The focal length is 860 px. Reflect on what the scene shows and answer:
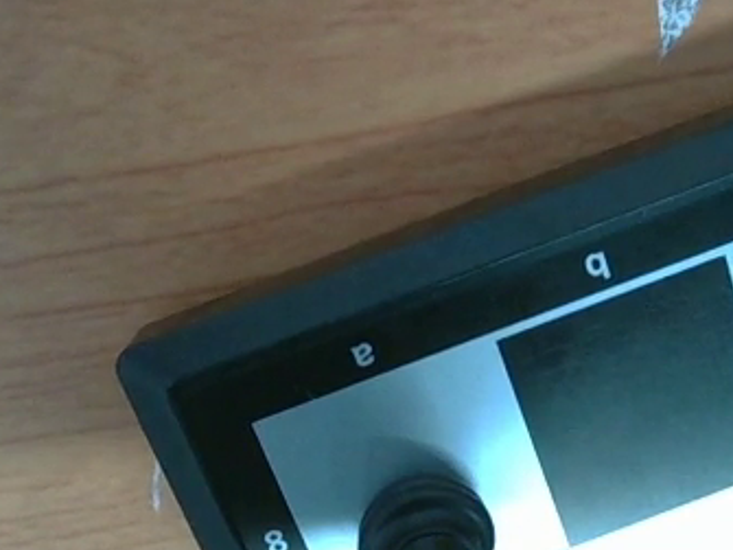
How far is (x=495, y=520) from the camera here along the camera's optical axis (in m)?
0.11

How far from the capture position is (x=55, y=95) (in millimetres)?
120

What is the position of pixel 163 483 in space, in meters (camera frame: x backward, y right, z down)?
(-0.128, -0.030, 0.031)

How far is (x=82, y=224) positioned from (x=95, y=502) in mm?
41

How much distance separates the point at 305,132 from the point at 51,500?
66 mm

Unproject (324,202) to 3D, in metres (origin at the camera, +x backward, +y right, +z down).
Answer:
(-0.122, -0.006, -0.010)

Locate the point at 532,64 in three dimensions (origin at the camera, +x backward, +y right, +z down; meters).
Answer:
(-0.119, 0.023, -0.029)

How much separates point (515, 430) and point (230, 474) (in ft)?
0.12

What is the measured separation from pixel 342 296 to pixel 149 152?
0.116 feet

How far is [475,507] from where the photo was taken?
0.356 feet

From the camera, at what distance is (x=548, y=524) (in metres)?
0.11

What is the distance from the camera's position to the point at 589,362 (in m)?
0.11

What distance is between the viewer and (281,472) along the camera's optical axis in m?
0.11

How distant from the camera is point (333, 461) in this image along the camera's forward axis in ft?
0.36

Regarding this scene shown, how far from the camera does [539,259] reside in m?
0.11

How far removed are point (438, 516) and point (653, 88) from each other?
0.217 ft

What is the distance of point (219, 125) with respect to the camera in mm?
120

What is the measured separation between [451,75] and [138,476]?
73 mm
